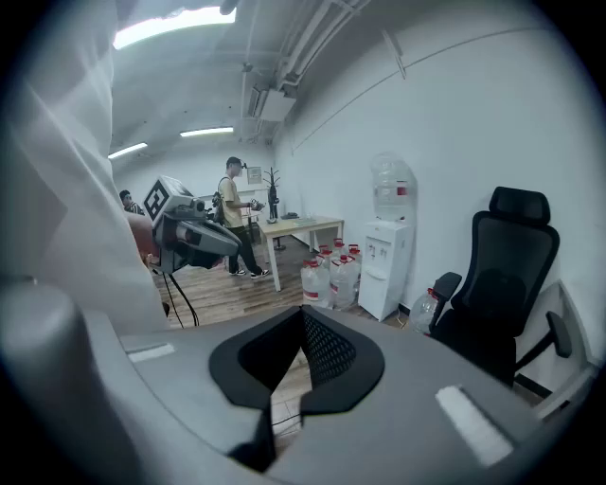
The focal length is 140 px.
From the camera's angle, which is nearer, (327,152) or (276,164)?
(327,152)

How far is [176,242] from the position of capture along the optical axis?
0.634 ft

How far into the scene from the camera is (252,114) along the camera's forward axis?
2612 mm

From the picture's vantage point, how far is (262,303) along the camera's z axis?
4.934 feet

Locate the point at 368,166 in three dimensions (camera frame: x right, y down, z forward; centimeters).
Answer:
(67.3, -73.3, 128.3)

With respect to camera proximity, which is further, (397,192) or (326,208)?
(326,208)

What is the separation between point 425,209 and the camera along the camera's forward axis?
0.871 metres

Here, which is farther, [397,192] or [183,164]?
[183,164]

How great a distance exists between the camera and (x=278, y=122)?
128.28 inches

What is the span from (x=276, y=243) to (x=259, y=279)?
1533mm

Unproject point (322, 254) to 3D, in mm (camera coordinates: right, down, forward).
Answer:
(211, 167, 1489)

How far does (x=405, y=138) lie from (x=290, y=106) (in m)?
2.377

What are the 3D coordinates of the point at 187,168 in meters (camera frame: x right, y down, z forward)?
(-3.517, -2.146, 3.391)

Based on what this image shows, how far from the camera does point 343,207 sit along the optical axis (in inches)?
70.63

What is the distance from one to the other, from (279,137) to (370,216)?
11.859 ft

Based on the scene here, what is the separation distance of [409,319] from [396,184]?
0.970 m

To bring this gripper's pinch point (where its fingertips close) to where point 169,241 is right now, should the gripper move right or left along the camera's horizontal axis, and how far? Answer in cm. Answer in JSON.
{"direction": "left", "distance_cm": 21.0}

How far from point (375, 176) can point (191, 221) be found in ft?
3.801

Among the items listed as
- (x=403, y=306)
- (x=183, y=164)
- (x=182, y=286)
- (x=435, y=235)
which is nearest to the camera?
(x=435, y=235)

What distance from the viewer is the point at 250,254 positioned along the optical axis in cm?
207.9

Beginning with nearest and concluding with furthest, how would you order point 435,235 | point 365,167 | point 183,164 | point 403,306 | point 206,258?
point 206,258 < point 435,235 < point 403,306 < point 365,167 < point 183,164

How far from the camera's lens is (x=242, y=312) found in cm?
137.5

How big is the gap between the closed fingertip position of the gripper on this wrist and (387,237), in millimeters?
1041

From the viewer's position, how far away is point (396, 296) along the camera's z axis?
111.2 cm

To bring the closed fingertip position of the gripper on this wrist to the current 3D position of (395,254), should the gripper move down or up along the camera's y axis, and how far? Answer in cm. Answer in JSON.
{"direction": "down", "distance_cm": 6.2}

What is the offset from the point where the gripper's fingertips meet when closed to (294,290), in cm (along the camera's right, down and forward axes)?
(-9.8, 59.4, 161.3)

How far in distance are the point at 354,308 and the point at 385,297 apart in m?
0.391
